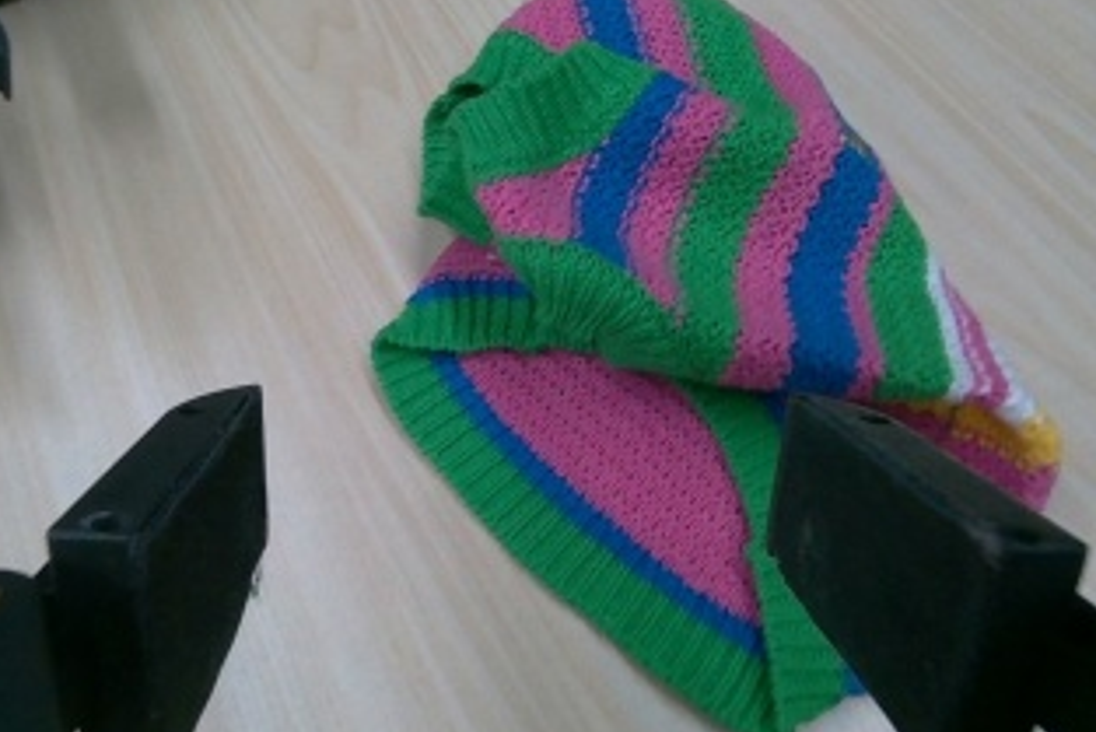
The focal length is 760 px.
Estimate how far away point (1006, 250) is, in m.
0.216
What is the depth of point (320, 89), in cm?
27.5
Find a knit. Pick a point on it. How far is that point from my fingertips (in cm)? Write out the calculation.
Where the fingertips would meet: pixel (503, 422), depth ≈ 11.2 cm
Knit: pixel (684, 274), depth ≈ 18.8 cm
Forward = object depth − fingertip depth = 18.8 − 11.2 = 7.6 cm
Right of the fingertips ≈ 5.1 cm
Down from the fingertips ≈ -3.2 cm
Straight-line distance = √(forward² + right² + down²) = √(7.6² + 5.1² + (-3.2)²) = 9.7 cm
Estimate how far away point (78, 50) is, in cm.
30.0
